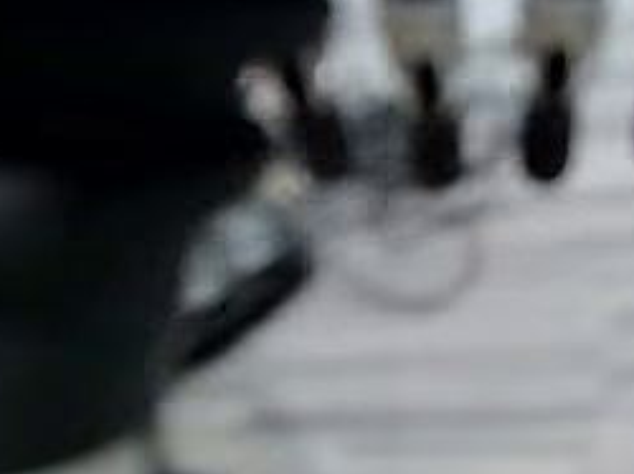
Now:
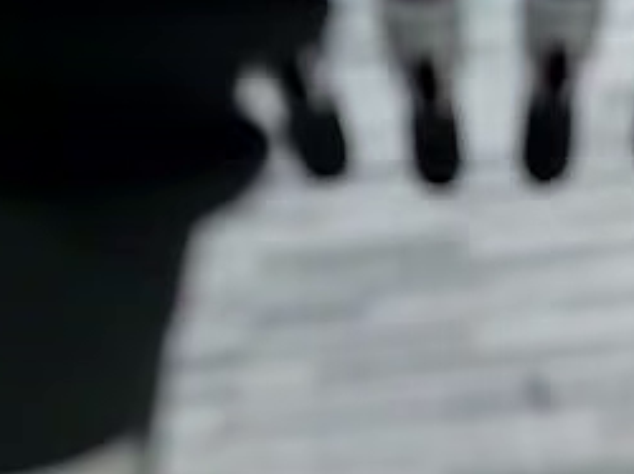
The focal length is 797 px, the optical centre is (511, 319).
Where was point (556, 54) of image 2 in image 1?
on the gripper
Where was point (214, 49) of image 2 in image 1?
on the gripper
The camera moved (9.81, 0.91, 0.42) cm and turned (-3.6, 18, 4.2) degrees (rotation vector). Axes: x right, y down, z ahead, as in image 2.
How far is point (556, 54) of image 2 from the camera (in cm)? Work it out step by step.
In image 1: it moves with the camera, so can't triangulate
Depth ≈ 15.2 cm
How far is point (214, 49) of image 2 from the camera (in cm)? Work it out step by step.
In image 1: it moves with the camera, so can't triangulate
Depth ≈ 12.6 cm
